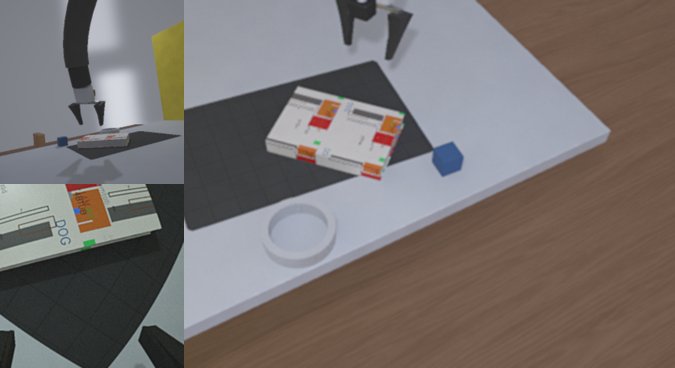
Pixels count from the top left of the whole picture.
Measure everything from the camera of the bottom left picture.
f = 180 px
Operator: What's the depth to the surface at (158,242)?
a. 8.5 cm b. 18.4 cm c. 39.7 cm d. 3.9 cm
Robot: b
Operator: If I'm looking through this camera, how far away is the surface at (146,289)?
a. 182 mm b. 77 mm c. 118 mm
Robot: a
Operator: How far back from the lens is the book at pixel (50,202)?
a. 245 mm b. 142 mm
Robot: b
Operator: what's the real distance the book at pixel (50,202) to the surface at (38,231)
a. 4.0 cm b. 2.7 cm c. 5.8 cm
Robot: b
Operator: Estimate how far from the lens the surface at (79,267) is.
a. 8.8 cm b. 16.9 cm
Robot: b
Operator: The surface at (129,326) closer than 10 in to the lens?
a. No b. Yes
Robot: b
